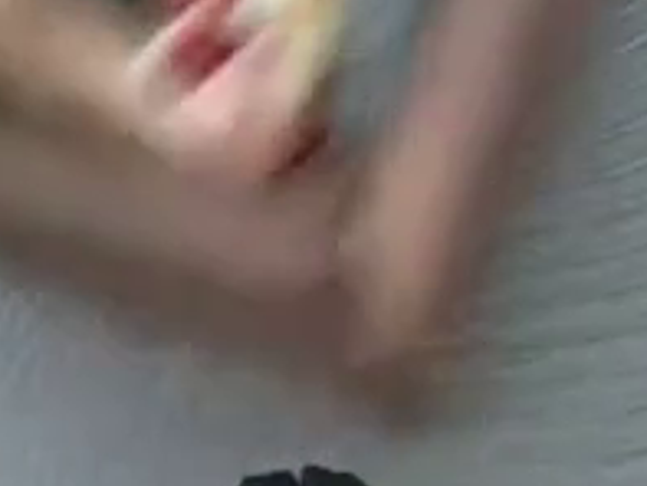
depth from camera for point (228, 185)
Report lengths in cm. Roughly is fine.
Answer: 12
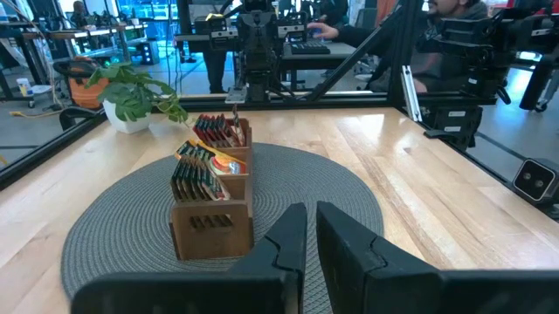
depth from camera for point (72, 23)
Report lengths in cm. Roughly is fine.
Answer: 330
